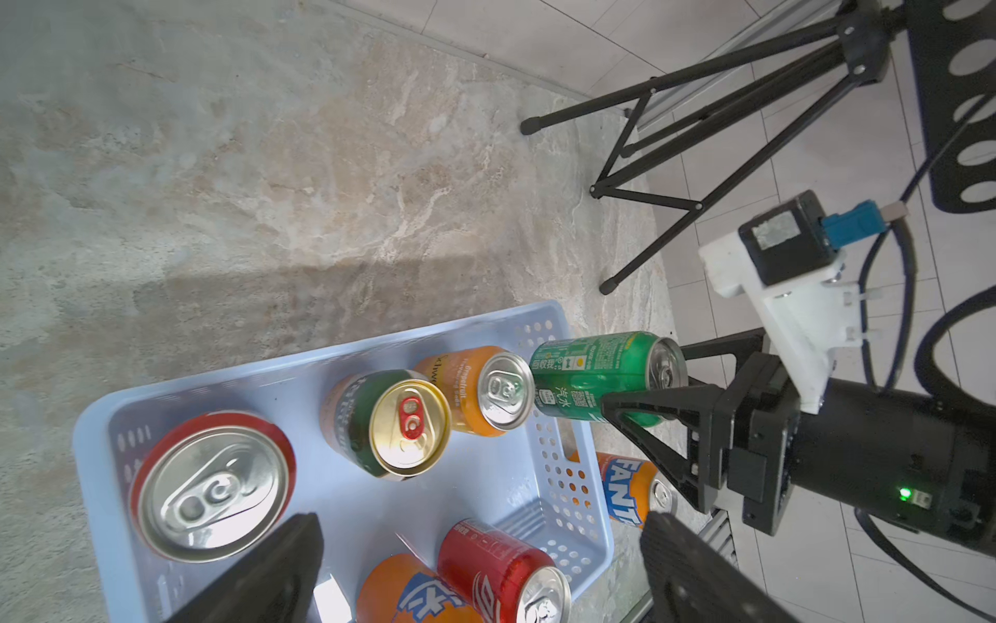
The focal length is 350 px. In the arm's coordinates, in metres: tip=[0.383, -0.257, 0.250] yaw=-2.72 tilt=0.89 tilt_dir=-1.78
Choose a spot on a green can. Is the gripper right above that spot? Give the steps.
Green can: at (582, 368)
Going straight down, the gripper lands at: (314, 448)
Offset right in the picture ~ 0.153 m
Offset up in the picture ~ 0.054 m
Picture right, in the arm's axes = (cos(yaw), sin(yaw)) = (cos(-2.72), sin(-2.72)) = (-0.912, -0.409)
Picture up, in the arm's axes = (-sin(yaw), cos(yaw)) = (0.409, -0.912)
Move = offset right * picture right + offset up * picture up = 0.153 * (-0.912, -0.409) + 0.054 * (0.409, -0.912) = (-0.117, -0.112) m
Goal = tip + move = (0.383, -0.257) + (-0.117, -0.112) = (0.266, -0.369) m
Distance to move = sqrt((-0.117)**2 + (-0.112)**2) = 0.162 m
Lined up (within 0.02 m)? 0.162 >= 0.02, so no
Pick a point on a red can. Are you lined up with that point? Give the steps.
Red can: at (503, 574)
Going straight down, the gripper lands at: (314, 448)
Offset right in the picture ~ 0.118 m
Offset up in the picture ~ -0.084 m
Picture right, in the arm's axes = (cos(yaw), sin(yaw)) = (cos(-2.72), sin(-2.72)) = (-0.912, -0.409)
Picture up, in the arm's axes = (-sin(yaw), cos(yaw)) = (0.409, -0.912)
Move = offset right * picture right + offset up * picture up = 0.118 * (-0.912, -0.409) + (-0.084) * (0.409, -0.912) = (-0.142, 0.028) m
Goal = tip + move = (0.383, -0.257) + (-0.142, 0.028) = (0.241, -0.229) m
Distance to move = sqrt((-0.142)**2 + 0.028**2) = 0.145 m
Lined up (within 0.02 m)? 0.145 >= 0.02, so no
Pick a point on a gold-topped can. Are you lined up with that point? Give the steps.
Gold-topped can: at (385, 411)
Going straight down, the gripper lands at: (314, 448)
Offset right in the picture ~ 0.014 m
Offset up in the picture ~ 0.027 m
Picture right, in the arm's axes = (cos(yaw), sin(yaw)) = (cos(-2.72), sin(-2.72)) = (-0.912, -0.409)
Picture up, in the arm's axes = (-sin(yaw), cos(yaw)) = (0.409, -0.912)
Move = offset right * picture right + offset up * picture up = 0.014 * (-0.912, -0.409) + 0.027 * (0.409, -0.912) = (-0.002, -0.030) m
Goal = tip + move = (0.383, -0.257) + (-0.002, -0.030) = (0.381, -0.287) m
Distance to move = sqrt((-0.002)**2 + (-0.030)**2) = 0.030 m
Lined up (within 0.02 m)? 0.030 >= 0.02, so no
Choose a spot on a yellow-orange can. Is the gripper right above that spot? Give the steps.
Yellow-orange can: at (482, 377)
Going straight down, the gripper lands at: (314, 448)
Offset right in the picture ~ 0.081 m
Offset up in the picture ~ 0.047 m
Picture right, in the arm's axes = (cos(yaw), sin(yaw)) = (cos(-2.72), sin(-2.72)) = (-0.912, -0.409)
Picture up, in the arm's axes = (-sin(yaw), cos(yaw)) = (0.409, -0.912)
Move = offset right * picture right + offset up * picture up = 0.081 * (-0.912, -0.409) + 0.047 * (0.409, -0.912) = (-0.055, -0.076) m
Goal = tip + move = (0.383, -0.257) + (-0.055, -0.076) = (0.328, -0.333) m
Distance to move = sqrt((-0.055)**2 + (-0.076)**2) = 0.094 m
Lined up (within 0.02 m)? 0.094 >= 0.02, so no
